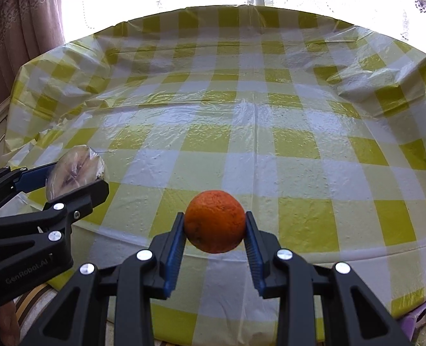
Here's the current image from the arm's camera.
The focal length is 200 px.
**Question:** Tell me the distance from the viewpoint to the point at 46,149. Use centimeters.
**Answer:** approx. 27.1 cm

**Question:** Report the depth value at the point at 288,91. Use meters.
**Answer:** approx. 0.325 m

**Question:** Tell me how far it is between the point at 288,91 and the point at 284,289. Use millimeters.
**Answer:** approx. 346 mm

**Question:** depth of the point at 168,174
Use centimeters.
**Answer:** approx. 21.2 cm

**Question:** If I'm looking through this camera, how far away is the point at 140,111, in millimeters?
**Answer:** approx. 317 mm

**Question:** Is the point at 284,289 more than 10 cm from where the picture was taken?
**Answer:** no

